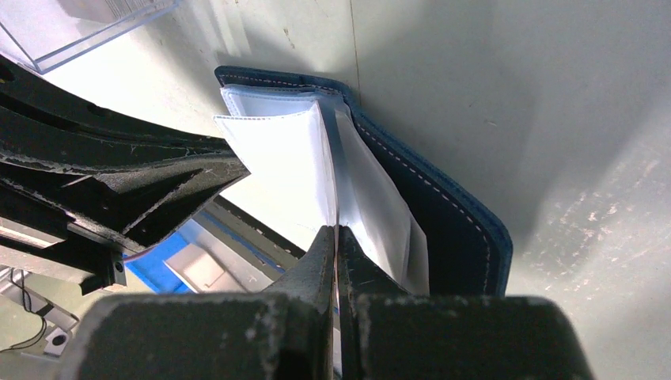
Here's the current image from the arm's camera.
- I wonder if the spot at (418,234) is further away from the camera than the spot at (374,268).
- Yes.
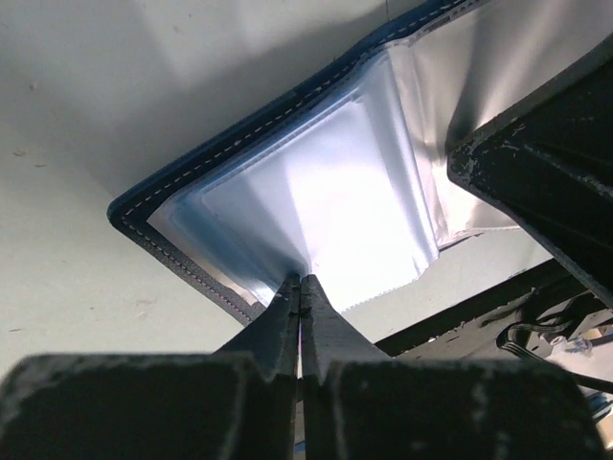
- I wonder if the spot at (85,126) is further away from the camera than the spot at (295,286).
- No.
